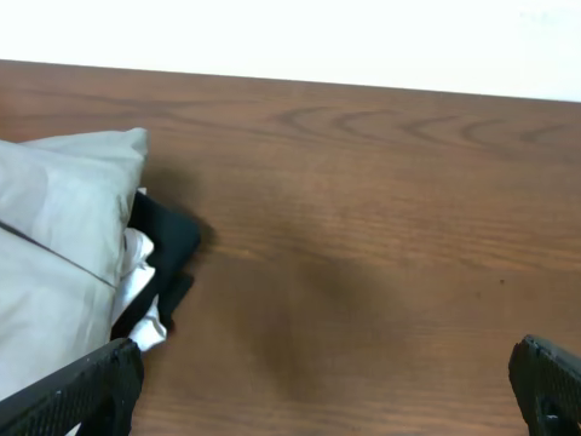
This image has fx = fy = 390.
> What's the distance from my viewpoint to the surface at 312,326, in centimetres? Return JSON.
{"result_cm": 42.7}
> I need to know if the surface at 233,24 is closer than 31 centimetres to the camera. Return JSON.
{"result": false}
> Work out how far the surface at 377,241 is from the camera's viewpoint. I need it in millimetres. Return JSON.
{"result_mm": 488}
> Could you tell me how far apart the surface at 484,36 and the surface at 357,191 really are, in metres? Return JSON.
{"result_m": 0.321}
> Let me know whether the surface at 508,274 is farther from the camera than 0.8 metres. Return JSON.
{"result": false}
